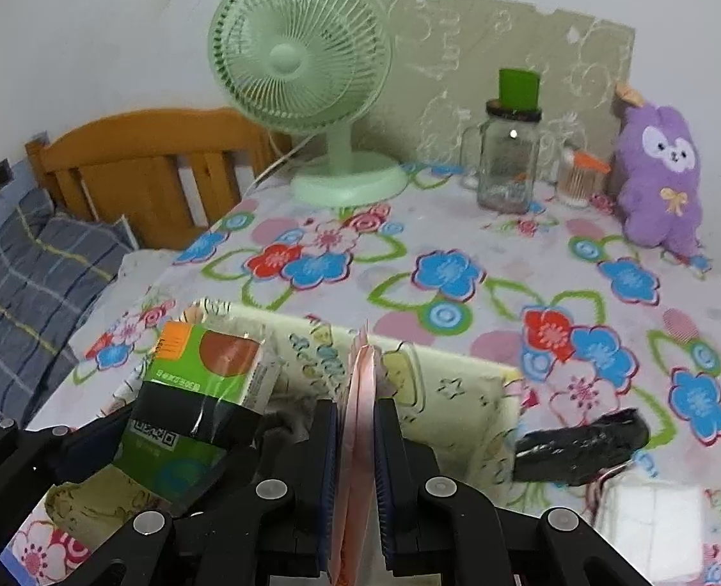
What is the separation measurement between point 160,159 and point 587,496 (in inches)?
36.71

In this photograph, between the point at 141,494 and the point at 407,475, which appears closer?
the point at 407,475

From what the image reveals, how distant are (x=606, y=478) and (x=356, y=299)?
269 mm

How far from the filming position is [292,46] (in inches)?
13.90

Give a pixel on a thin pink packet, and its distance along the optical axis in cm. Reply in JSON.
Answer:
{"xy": [356, 450], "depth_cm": 11.6}

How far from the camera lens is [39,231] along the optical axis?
0.839 metres

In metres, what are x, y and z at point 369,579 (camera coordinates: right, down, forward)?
(0.006, 0.150, 0.168)

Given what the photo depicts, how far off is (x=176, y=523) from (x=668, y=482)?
29.1 centimetres

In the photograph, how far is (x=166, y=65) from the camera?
0.638 metres

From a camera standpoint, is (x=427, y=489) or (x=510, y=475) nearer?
(x=427, y=489)

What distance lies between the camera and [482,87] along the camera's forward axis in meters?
0.527

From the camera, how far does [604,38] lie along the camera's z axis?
0.402 metres

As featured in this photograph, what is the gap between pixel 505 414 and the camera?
0.535 feet

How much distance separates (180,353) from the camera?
0.151 meters

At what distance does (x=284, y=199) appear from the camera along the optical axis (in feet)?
1.831

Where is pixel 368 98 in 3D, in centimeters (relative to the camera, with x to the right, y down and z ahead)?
(1.0, -22.4, 41.5)

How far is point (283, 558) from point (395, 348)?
0.140m

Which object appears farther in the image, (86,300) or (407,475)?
(86,300)
